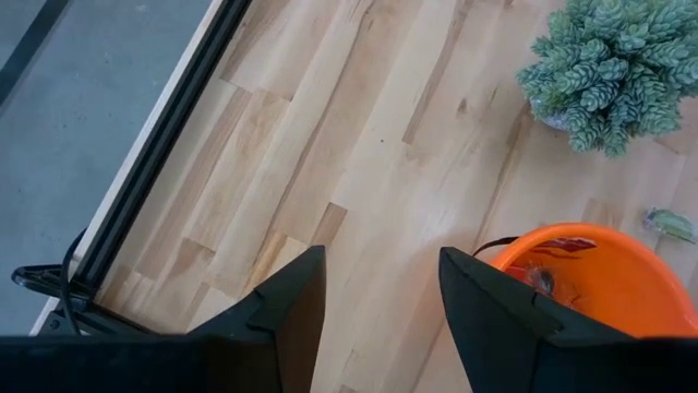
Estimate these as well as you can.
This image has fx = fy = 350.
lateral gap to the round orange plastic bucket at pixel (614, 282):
Right 8 in
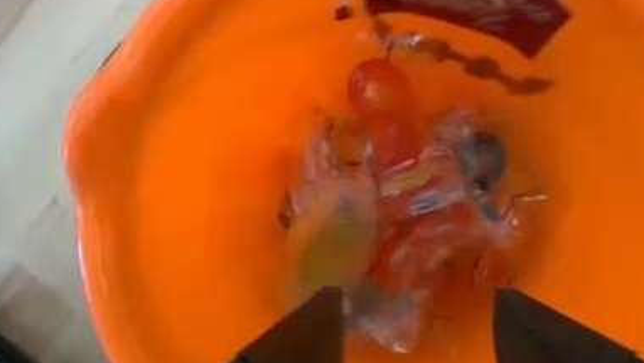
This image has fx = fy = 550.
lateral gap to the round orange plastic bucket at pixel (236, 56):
Left 2 in
